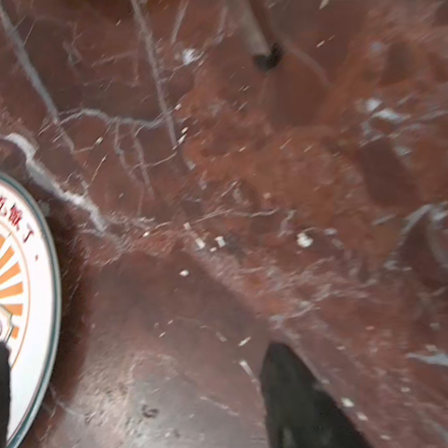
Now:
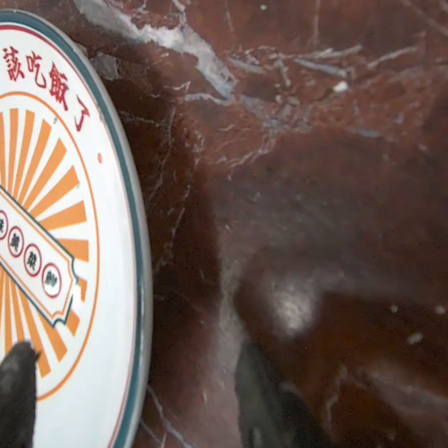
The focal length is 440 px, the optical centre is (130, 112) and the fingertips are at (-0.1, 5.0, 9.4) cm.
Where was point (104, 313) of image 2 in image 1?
[30, 344]
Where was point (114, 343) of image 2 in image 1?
[37, 358]
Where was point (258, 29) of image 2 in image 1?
[118, 204]
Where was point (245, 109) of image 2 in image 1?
[110, 239]
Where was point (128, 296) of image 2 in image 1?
[48, 332]
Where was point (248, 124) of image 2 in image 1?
[110, 246]
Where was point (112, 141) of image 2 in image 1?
[46, 249]
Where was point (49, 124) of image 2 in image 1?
[4, 237]
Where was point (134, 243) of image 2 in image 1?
[54, 304]
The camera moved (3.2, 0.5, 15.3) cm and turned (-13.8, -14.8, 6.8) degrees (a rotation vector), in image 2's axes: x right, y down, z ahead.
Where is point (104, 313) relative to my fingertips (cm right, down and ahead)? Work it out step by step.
In image 1: (30, 344)
Lens distortion: small, but non-square pixels can throw off triangulation
Estimated depth ≈ 13.8 cm
Right of the camera ≈ -0.8 cm
Down from the camera ≈ 5.9 cm
Offset = (right, down, depth) − fingertips = (-0.8, 5.9, 13.8) − (-0.1, 5.0, 9.4) = (-0.7, 0.9, 4.4) cm
If I closed now, would that point be between the fingertips? no
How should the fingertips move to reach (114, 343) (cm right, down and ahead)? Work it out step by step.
In image 1: (37, 358)
Lens distortion: small, but non-square pixels can throw off triangulation
Estimated depth ≈ 13.1 cm
Right of the camera ≈ -0.5 cm
Down from the camera ≈ 6.4 cm
Offset = (right, down, depth) − fingertips = (-0.5, 6.4, 13.1) − (-0.1, 5.0, 9.4) = (-0.4, 1.4, 3.7) cm
If I closed now, would that point be between the fingertips? no
